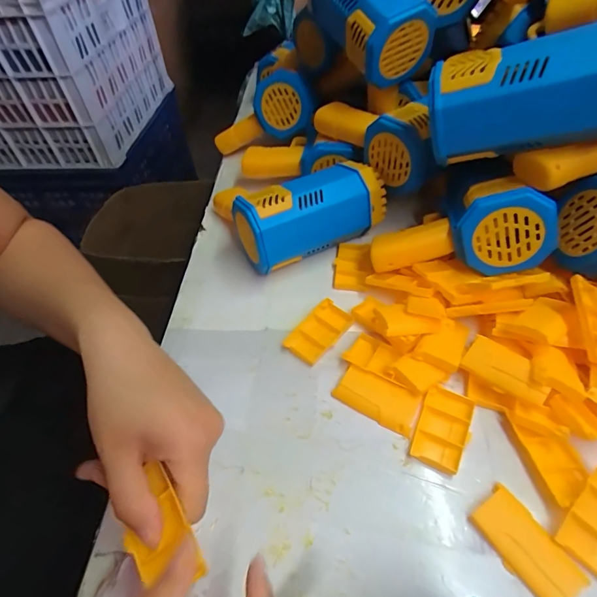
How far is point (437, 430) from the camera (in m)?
0.297
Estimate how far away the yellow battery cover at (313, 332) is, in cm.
36.5
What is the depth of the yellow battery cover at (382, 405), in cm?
31.9
